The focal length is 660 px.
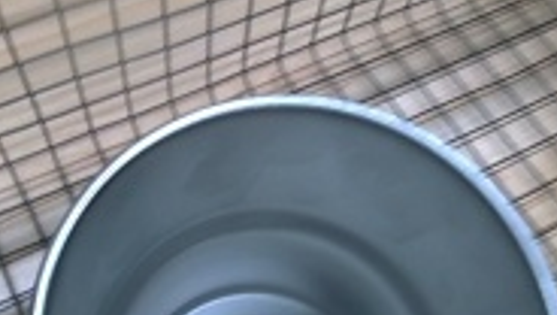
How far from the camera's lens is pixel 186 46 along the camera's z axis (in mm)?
221

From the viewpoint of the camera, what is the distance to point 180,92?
0.213 meters

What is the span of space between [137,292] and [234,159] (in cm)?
4.0

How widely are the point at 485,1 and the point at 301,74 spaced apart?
0.078m

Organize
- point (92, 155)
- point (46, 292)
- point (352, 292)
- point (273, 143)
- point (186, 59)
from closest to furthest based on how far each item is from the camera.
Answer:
point (46, 292) → point (273, 143) → point (352, 292) → point (92, 155) → point (186, 59)

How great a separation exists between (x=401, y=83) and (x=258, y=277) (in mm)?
88

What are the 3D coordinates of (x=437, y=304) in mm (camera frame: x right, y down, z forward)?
(31, 30, 134)

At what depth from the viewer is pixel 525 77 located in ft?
0.758

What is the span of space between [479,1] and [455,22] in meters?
0.015

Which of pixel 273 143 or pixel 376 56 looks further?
pixel 376 56

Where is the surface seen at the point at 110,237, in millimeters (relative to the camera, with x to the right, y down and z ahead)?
(-30, 14, 114)

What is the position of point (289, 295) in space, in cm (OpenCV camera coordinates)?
(0.3, 3.8, 18.0)

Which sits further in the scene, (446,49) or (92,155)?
(446,49)

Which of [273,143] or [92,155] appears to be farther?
[92,155]

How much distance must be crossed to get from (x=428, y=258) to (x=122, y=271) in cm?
6.0

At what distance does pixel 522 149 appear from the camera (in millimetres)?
216

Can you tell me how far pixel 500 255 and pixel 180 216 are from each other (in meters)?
0.061

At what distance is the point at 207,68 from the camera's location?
0.218 m

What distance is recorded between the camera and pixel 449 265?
12.6cm

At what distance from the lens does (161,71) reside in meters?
0.216

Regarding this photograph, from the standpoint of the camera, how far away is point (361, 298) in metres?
0.161

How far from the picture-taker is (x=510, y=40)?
0.239 m

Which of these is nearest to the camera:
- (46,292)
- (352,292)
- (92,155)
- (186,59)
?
(46,292)
